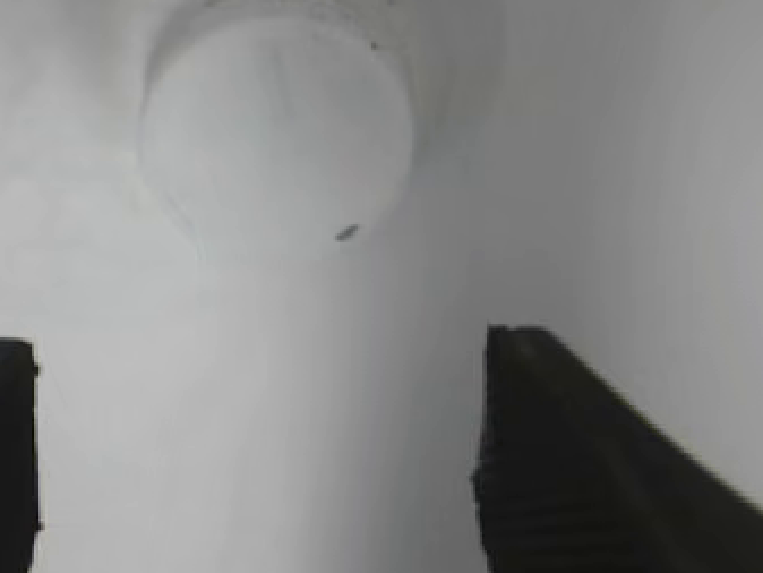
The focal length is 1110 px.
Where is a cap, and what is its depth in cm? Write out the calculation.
Position in the image: (275, 123)
Endpoints: (141, 110), (419, 110)
Size in pixels = 419 - 141 = 278 px
Actual size ≈ 3.9 cm
Depth = focal length · actual size / size in pixels = 1110 · 3.9 / 278 = 15.6 cm
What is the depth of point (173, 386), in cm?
18.4
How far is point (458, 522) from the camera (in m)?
0.197
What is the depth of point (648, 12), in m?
0.152
